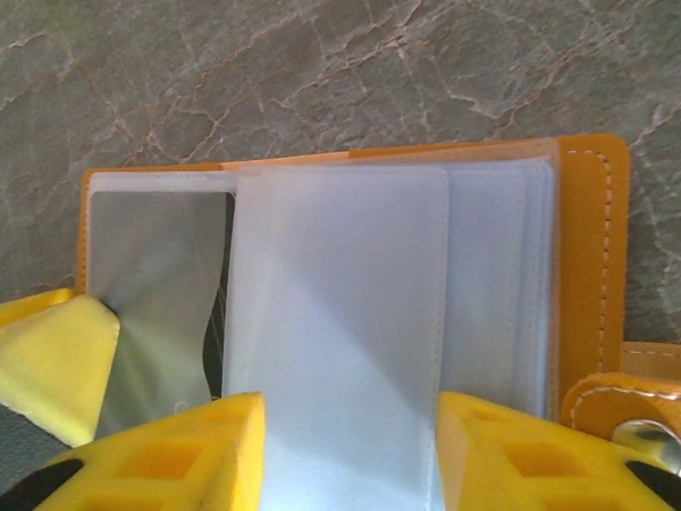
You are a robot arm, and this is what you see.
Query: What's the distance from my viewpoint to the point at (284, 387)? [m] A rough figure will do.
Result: ~0.11m
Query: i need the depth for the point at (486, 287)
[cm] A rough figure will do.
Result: ~9cm
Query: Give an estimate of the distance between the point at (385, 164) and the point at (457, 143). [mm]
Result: ~18mm
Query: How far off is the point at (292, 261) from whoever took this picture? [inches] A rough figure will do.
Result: ~4in
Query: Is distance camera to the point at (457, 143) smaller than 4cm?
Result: no
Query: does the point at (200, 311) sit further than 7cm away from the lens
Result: yes
